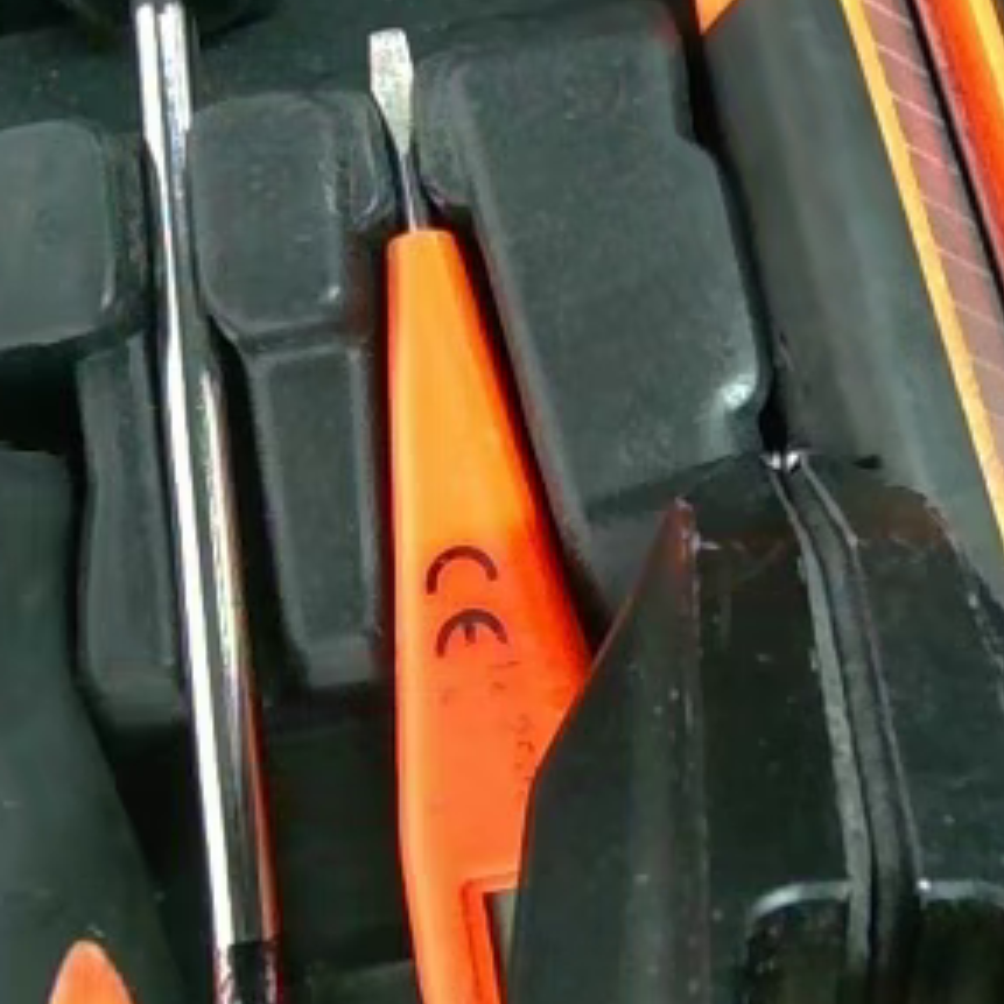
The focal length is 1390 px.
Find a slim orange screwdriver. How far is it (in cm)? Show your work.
Position in the image: (491, 655)
Endpoints: (395, 622), (573, 614)
Span in the image = √((573 - 395)² + (622 - 614)²) = 178 px
Real span ≈ 1.3 cm
Distance from the camera = focal length · real span / span in the image = 1390 · 1.3 / 178 = 10.2 cm
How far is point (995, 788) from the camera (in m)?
0.064
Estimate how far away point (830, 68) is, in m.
0.109
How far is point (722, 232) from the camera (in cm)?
10.9
